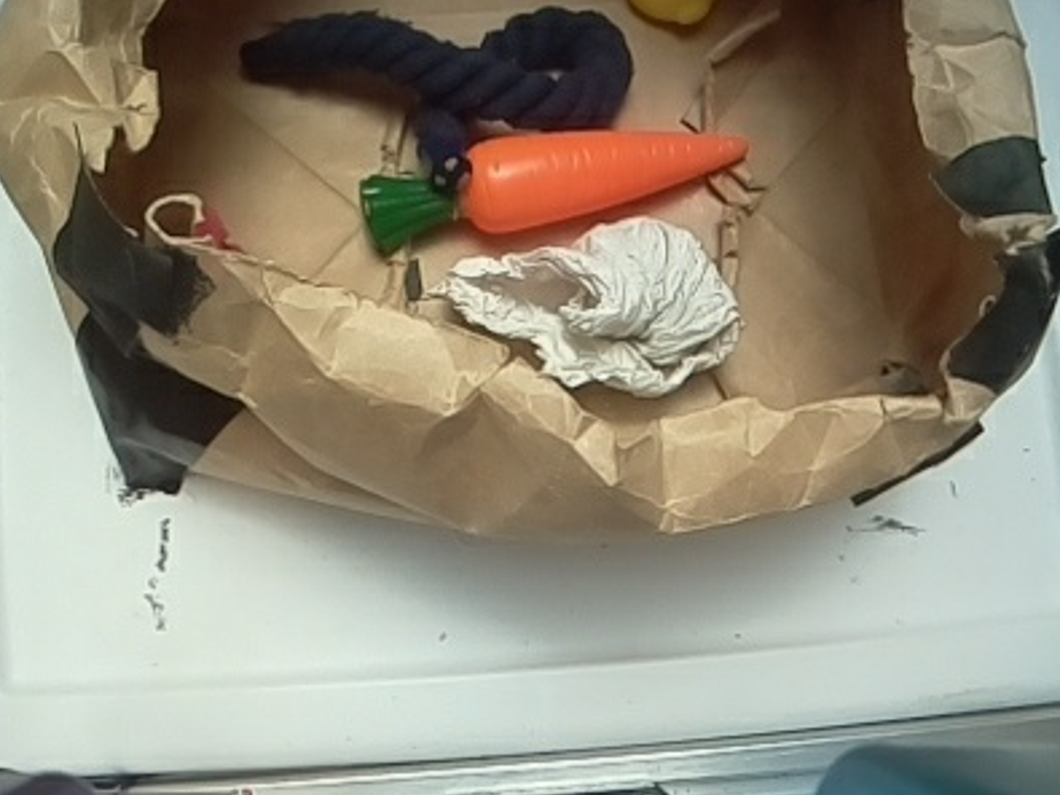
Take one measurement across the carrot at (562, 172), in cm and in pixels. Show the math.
Actual size: about 12.8 cm
Endpoints: (363, 213), (742, 137)
Apparent size = sqrt((742 - 363)^2 + (213 - 137)^2) = 387 px
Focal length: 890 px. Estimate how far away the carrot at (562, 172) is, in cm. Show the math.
Distance from the camera = focal length * actual size / apparent size = 890 * 12.8 / 387 = 29.4 cm
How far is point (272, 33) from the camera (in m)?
0.29
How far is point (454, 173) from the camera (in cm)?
27.5
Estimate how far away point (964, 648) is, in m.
0.28
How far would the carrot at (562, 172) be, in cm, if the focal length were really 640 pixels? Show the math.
Distance from the camera = focal length * actual size / apparent size = 640 * 12.8 / 387 = 21.2 cm
